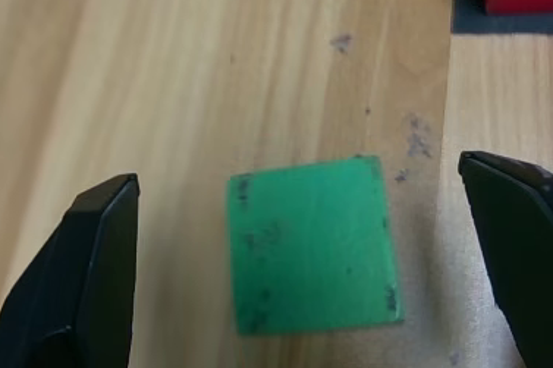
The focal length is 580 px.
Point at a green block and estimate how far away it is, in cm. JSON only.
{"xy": [310, 244], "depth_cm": 13.8}
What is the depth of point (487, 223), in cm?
11.0
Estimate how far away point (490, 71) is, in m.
0.175
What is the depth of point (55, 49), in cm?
21.8
